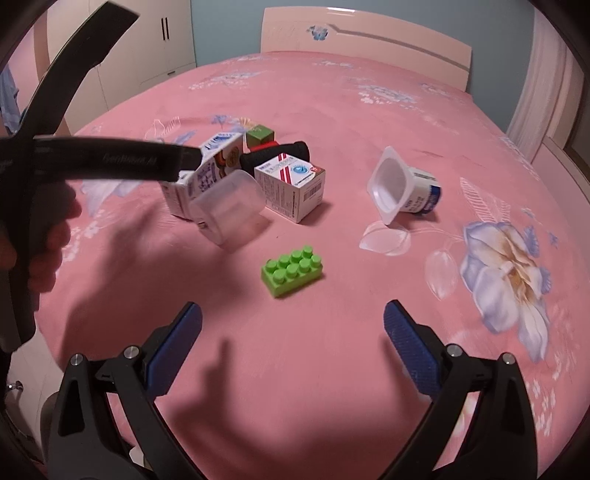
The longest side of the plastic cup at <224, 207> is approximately 6.8cm.
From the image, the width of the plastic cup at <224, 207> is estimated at 4.5cm.
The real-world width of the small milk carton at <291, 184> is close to 7.3cm.
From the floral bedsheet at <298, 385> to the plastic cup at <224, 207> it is 15.0cm.
